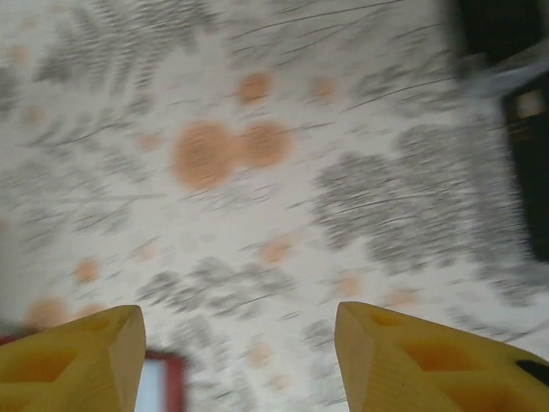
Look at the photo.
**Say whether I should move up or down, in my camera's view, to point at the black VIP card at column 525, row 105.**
up

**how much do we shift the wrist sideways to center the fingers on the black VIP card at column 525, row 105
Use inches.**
5.7 in to the right

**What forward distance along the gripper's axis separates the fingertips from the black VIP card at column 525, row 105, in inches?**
~4.6 in

